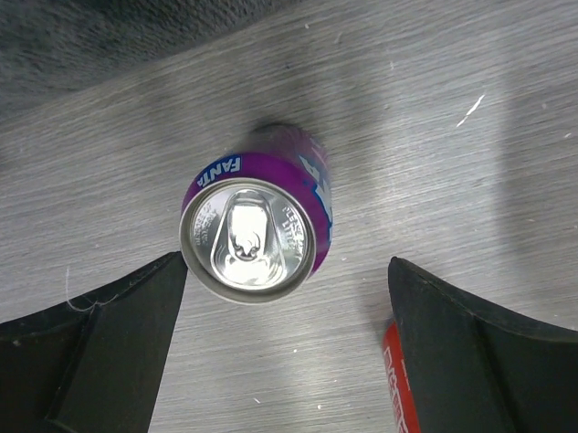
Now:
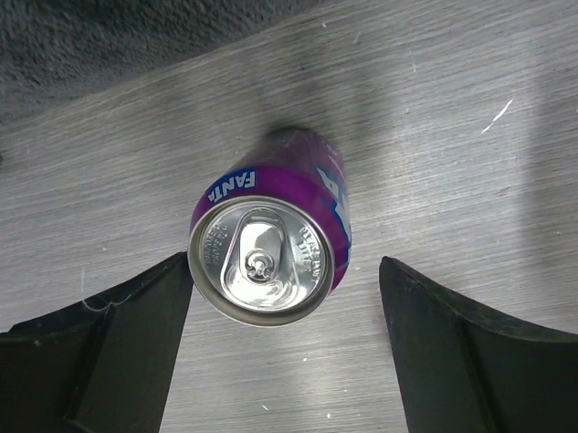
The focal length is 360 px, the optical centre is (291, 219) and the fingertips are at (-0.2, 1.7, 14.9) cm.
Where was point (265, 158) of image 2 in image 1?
[250, 148]
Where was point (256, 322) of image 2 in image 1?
[243, 300]
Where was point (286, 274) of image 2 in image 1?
[271, 253]
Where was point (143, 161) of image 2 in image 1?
[135, 158]
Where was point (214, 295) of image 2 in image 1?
[204, 275]
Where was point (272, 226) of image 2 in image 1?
[257, 207]
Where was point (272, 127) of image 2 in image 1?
[259, 123]
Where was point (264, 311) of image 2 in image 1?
[251, 289]
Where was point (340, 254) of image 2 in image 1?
[321, 233]
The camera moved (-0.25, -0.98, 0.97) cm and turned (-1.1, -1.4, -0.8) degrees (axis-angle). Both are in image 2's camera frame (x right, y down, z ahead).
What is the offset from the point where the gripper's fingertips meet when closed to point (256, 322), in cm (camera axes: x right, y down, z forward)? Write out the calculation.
In image 1: (243, 300)
Lens distortion: small
Corrected for the turn = (243, 300) rotated by (1.1, 1.4, 0.8) degrees = (251, 292)
Shift in y = 292 − 322 = -30 px
Pixels from centre = 292 − 219 = 73 px
Depth = (focal length × move down − pixels from centre × move ahead) ÷ shift = (360 × (-0.98) − 73 × 0.97) ÷ (-30) = (-352.8 − 70.81) ÷ (-30) = -423.61 ÷ (-30) = 14.1 cm
Right of the camera = (x − centre x) × depth ÷ focal length = (256 − 291) × 14.1 ÷ 360 = -1.4 cm
Down from the camera = (y − centre y) × depth ÷ focal length = (322 − 219) × 14.1 ÷ 360 = 4.0 cm
Offset = (right, down, depth) − fingertips = (-1.4, 4.0, 14.1) − (-0.2, 1.7, 14.9) = (-1.2, 2.3, -0.8) cm
Would the fingertips close on that exact spot? yes
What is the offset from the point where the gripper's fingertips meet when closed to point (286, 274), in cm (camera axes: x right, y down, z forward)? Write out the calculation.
In image 1: (271, 253)
Lens distortion: small
Corrected for the turn = (271, 253) rotated by (1.1, 1.4, 0.8) degrees = (279, 246)
Shift in y = 246 − 274 = -28 px
Pixels from centre = 246 − 219 = 27 px
Depth = (focal length × move down − pixels from centre × move ahead) ÷ shift = (360 × (-0.98) − 27 × 0.97) ÷ (-28) = (-352.8 − 26.19) ÷ (-28) = -378.99 ÷ (-28) = 13.5 cm
Right of the camera = (x − centre x) × depth ÷ focal length = (286 − 291) × 13.5 ÷ 360 = -0.2 cm
Down from the camera = (y − centre y) × depth ÷ focal length = (274 − 219) × 13.5 ÷ 360 = 2.1 cm
Offset = (right, down, depth) − fingertips = (-0.2, 2.1, 13.5) − (-0.2, 1.7, 14.9) = (0.0, 0.4, -1.4) cm
Would the fingertips close on that exact spot? yes
